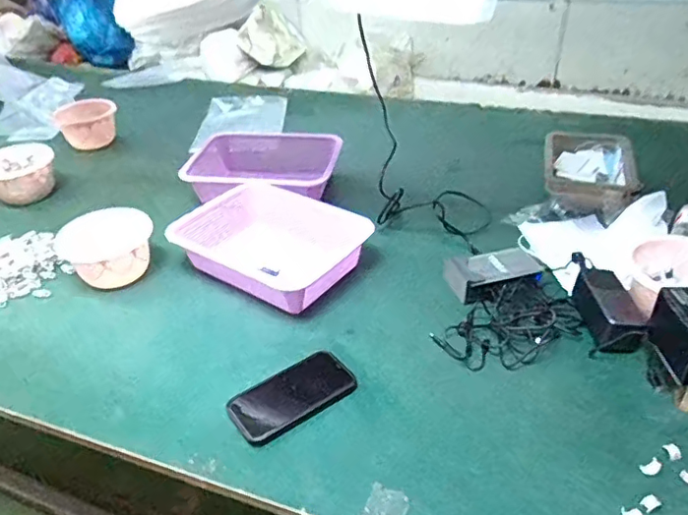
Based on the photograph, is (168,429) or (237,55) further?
(237,55)

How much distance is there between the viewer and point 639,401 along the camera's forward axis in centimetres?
68.4

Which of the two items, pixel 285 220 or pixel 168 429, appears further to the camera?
pixel 285 220

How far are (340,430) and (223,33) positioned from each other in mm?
1846

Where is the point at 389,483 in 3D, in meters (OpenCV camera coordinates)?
(0.050, 0.247, 0.615)

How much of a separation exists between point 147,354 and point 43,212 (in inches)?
19.99

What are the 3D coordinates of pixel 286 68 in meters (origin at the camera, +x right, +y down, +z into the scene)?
(-0.231, -0.767, 2.277)

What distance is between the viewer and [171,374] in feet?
2.479

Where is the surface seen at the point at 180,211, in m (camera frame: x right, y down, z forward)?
(-0.319, -0.089, 1.100)

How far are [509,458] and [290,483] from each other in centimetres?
24.5

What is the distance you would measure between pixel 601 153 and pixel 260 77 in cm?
153.4

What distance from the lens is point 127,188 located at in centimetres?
117.1

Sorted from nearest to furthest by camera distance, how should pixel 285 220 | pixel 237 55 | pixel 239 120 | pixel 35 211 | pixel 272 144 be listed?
pixel 285 220 < pixel 35 211 < pixel 272 144 < pixel 239 120 < pixel 237 55

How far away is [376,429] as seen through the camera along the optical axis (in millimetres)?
676

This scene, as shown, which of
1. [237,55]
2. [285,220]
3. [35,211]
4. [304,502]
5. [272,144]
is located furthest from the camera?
[237,55]

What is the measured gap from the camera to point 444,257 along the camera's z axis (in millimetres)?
911

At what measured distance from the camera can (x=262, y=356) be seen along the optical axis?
782mm

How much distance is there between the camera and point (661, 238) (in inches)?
33.09

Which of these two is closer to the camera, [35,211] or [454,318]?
[454,318]

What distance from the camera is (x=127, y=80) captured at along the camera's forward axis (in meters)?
1.655

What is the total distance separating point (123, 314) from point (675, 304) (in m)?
0.752

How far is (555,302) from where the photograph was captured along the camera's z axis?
0.814 m

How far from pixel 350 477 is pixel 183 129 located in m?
0.995
